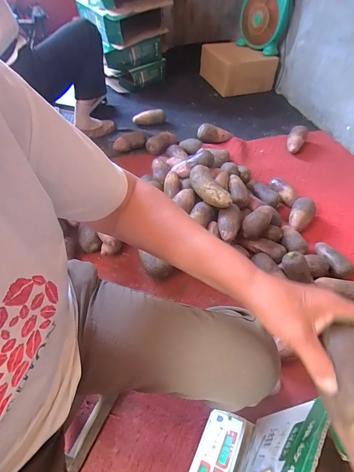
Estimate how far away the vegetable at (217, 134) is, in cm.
138.8
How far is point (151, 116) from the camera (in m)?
1.417
